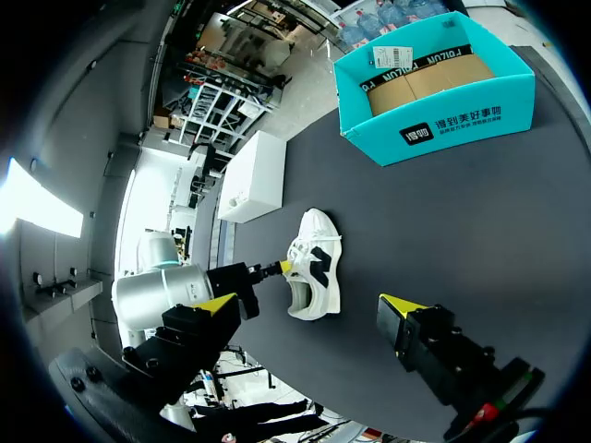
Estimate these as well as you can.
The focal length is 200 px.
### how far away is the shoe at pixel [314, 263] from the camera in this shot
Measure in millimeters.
442 millimeters

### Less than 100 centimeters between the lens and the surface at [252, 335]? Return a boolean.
true

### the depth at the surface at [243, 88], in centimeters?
250.9 centimeters

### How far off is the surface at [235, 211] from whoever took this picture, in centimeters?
77.9 centimeters

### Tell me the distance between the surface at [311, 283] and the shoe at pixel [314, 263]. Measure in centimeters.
4.8 centimeters

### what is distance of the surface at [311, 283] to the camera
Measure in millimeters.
423 millimeters

